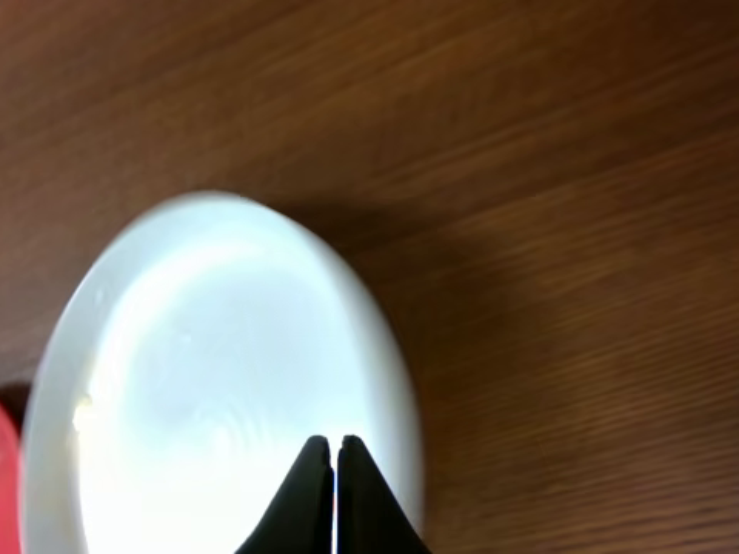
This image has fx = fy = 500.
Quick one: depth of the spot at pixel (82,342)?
About 0.199 m.
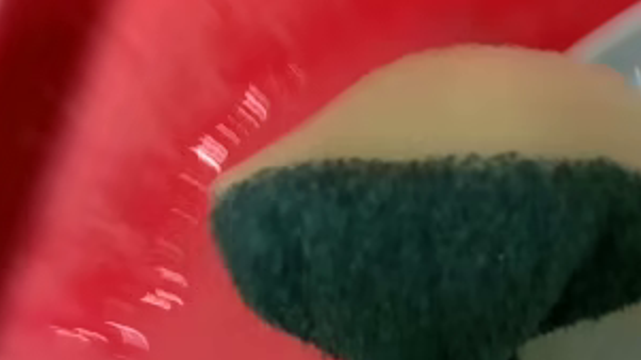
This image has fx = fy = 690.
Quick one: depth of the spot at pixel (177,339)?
About 0.122 m.
